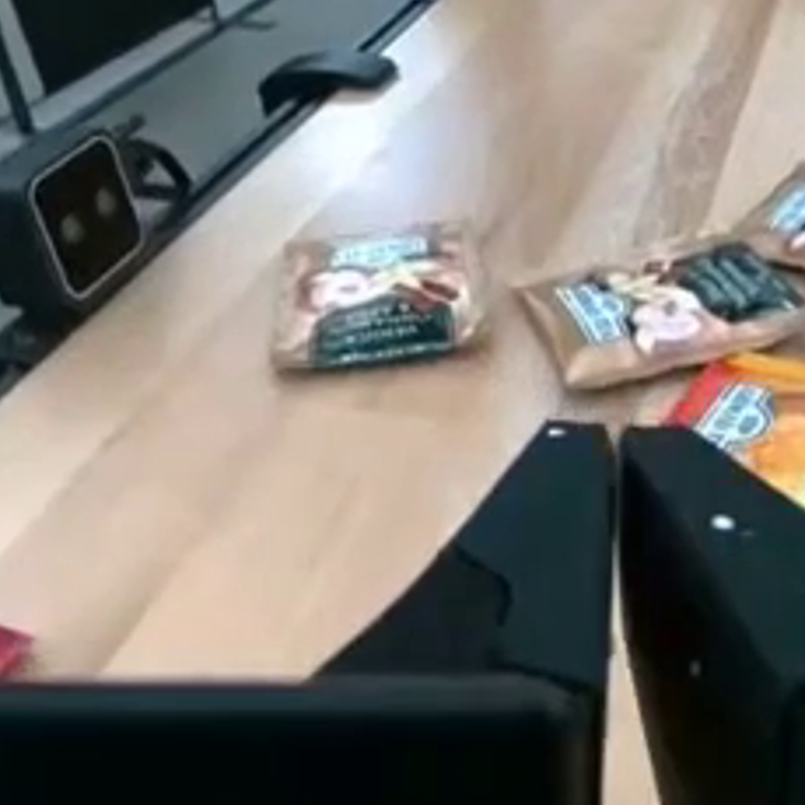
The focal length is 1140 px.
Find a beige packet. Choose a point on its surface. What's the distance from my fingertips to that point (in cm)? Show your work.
Where the fingertips would meet: at (606, 446), depth: about 10.9 cm
Beige packet: at (645, 316), depth: about 33.1 cm
Forward = object depth - fingertip depth = 33.1 - 10.9 = 22.2 cm
Right of the fingertips: about 3.3 cm
Down from the fingertips: about 0.0 cm
Total distance = sqrt(forward^2 + right^2 + down^2) = sqrt(22.2^2 + 3.3^2 + 0.0^2) = 22.4 cm
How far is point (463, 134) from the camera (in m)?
0.468
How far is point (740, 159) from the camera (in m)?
0.424
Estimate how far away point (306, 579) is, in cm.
26.0
